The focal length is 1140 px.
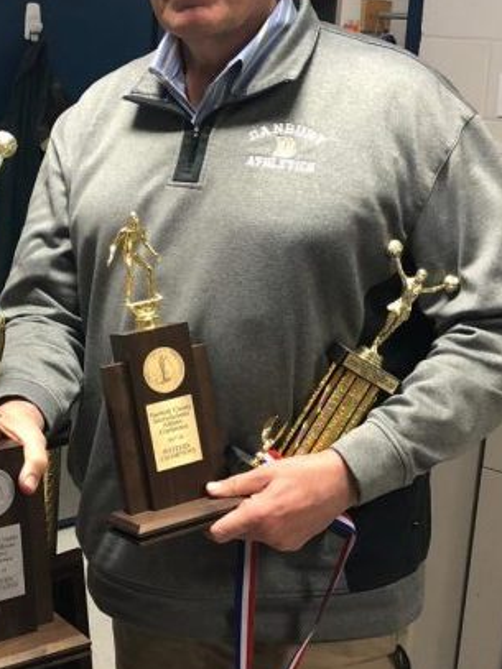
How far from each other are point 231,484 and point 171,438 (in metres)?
0.08

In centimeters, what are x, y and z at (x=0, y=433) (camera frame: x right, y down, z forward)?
(-25, 10, 113)

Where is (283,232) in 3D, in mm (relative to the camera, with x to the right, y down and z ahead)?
(36, -116, 1307)

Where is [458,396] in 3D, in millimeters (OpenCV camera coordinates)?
(230, 69, 1310)

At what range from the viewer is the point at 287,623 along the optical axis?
4.47ft

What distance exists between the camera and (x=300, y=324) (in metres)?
1.33

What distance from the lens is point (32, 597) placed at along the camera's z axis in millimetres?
1093

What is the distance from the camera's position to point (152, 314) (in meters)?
1.23

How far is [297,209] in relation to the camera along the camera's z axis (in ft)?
4.29

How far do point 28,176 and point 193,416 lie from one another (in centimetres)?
221

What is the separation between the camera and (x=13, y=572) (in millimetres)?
1079

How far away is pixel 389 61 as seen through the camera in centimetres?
138

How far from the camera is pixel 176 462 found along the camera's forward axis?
1.22m

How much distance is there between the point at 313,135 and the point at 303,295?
187 mm

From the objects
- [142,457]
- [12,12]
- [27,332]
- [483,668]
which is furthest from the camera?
[12,12]

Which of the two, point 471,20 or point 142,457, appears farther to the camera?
point 471,20

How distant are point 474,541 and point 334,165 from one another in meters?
1.35

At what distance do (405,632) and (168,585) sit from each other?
0.31 m

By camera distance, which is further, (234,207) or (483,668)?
(483,668)

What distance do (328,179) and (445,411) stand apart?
0.29 metres

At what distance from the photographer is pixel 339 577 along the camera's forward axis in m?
1.35

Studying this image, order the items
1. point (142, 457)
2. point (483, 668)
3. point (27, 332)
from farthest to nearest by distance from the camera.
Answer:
point (483, 668), point (27, 332), point (142, 457)

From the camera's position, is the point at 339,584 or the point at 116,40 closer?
the point at 339,584
